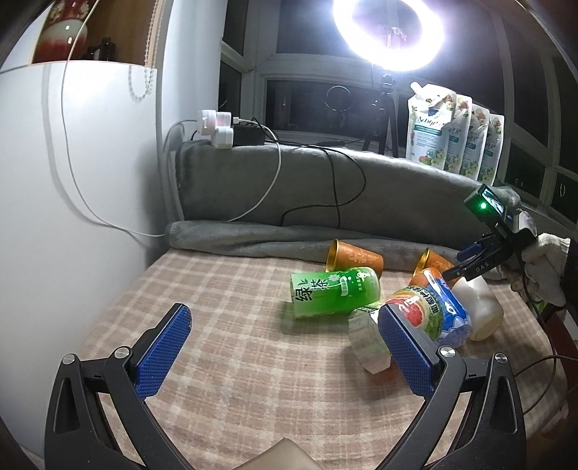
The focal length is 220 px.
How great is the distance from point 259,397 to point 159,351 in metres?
0.159

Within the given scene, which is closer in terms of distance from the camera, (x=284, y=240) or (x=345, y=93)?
(x=284, y=240)

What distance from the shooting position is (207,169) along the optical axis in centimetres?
39.6

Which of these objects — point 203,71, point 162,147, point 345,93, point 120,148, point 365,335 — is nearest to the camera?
point 365,335

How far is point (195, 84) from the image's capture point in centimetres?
44.7

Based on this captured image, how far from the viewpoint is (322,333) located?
0.860ft

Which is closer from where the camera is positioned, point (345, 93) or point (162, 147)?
point (162, 147)

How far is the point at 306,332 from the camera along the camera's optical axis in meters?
0.264

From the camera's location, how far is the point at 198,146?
15.16 inches

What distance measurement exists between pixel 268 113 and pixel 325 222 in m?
0.886

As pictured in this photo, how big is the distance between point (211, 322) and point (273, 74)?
109.7 cm

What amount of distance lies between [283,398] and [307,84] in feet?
3.915

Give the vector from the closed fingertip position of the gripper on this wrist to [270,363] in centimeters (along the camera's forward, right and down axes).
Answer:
(9.0, -1.6, 10.1)

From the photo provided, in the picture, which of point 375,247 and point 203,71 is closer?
point 375,247

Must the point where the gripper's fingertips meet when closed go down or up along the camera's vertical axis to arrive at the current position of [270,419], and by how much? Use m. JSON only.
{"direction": "down", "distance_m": 0.135}

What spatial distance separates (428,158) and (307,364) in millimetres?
493

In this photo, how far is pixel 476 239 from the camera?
371 millimetres

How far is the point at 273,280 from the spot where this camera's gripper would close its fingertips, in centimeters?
22.2

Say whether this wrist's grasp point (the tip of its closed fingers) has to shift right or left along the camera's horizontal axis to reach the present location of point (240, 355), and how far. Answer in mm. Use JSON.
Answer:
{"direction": "left", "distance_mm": 51}

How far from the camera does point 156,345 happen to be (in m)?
0.070

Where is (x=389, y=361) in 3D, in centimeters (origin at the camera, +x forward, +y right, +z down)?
(17.5, 10.1, 11.7)

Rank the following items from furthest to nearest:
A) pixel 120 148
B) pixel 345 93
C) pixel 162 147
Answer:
pixel 345 93 > pixel 162 147 > pixel 120 148

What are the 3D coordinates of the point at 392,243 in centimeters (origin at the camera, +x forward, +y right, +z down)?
(37.9, 20.0, 0.6)

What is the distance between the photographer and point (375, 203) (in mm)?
378

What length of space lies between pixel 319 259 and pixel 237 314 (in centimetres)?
17.9

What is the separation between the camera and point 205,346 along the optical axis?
0.753 feet

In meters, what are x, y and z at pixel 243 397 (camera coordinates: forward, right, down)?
(0.179, -0.041, 0.157)
